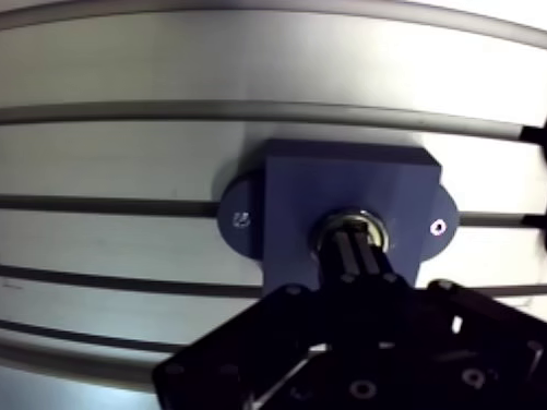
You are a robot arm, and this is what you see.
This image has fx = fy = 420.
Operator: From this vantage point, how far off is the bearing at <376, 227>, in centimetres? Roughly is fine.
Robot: 17 centimetres
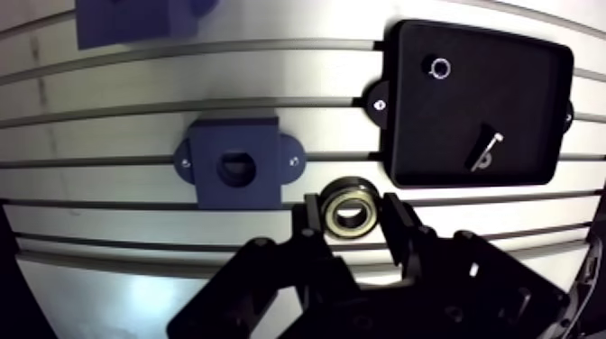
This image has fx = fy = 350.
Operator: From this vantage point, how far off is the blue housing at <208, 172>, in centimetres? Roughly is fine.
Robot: 29 centimetres
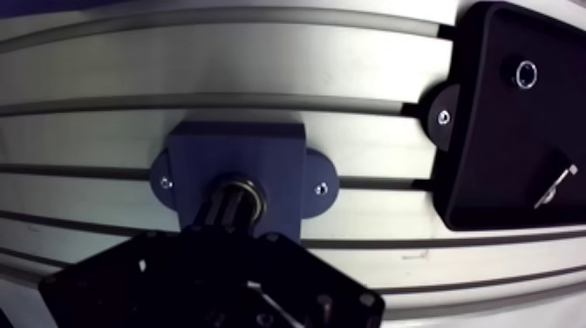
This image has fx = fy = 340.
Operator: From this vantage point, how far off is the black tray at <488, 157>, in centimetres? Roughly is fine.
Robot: 20 centimetres
